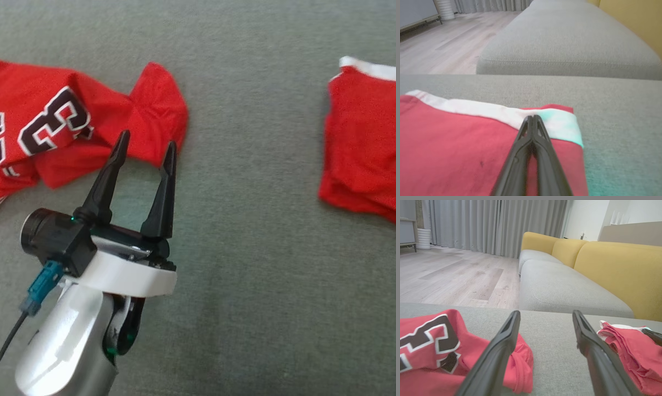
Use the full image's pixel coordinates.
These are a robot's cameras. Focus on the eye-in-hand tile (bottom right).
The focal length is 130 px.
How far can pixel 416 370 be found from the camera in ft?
0.397

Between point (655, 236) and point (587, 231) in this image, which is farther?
point (587, 231)

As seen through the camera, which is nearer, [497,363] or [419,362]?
[497,363]

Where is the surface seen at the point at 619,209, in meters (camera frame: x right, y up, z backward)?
(1.075, 1.101, -1.537)

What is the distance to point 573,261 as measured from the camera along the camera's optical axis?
5.318ft

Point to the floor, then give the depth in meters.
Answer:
(439,276), 1.542 meters

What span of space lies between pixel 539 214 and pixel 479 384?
3.729 m

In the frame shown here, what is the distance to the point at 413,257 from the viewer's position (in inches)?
79.58

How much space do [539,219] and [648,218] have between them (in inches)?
96.83

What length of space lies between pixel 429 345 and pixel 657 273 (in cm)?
86.8

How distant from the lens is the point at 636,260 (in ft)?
2.373

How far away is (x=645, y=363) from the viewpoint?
0.179 meters

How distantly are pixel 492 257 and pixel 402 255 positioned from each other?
4.857 feet

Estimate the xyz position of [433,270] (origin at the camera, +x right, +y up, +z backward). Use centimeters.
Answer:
(-114.6, 32.6, -168.6)

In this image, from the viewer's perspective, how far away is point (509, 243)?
133.86 inches

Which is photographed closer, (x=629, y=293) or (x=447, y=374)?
(x=447, y=374)

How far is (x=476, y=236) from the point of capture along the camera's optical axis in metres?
3.304

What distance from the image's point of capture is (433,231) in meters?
3.150
